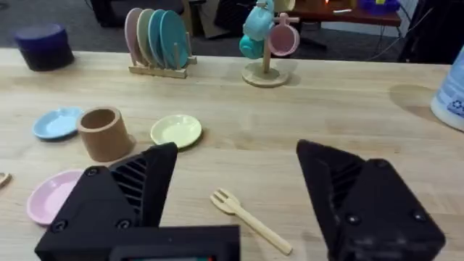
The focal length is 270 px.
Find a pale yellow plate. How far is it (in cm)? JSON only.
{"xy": [176, 129], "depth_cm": 42.8}
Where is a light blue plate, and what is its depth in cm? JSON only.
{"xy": [55, 125], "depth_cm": 43.4}
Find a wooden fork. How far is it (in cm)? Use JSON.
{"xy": [225, 200], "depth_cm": 32.6}
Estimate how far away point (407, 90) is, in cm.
53.6
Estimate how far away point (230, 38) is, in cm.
291.8
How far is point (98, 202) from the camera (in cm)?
12.2
